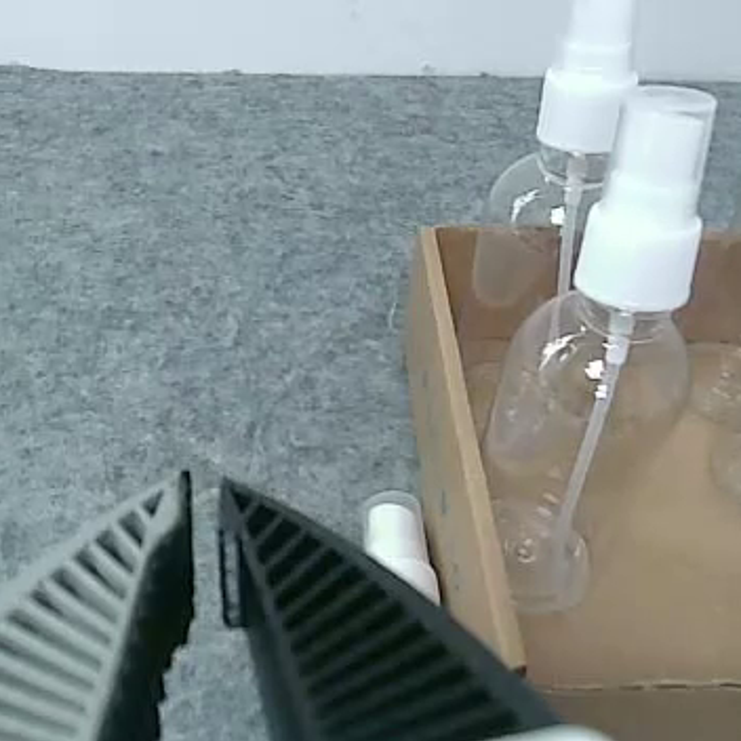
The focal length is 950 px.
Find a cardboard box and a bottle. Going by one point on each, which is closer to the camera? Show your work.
Cardboard box: pixel (727, 641), depth ~ 29.3 cm
Bottle: pixel (590, 394), depth ~ 22.8 cm
Depths: 22.8 < 29.3
Closer: bottle
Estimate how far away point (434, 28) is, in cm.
51.6
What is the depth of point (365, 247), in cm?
41.7
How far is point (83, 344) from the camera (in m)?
0.364
